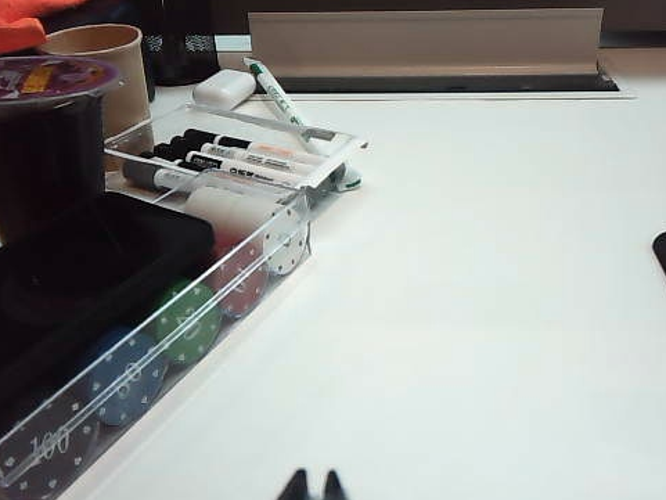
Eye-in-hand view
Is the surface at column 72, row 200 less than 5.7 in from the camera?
Nope.

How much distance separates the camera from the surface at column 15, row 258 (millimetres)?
298 mm.

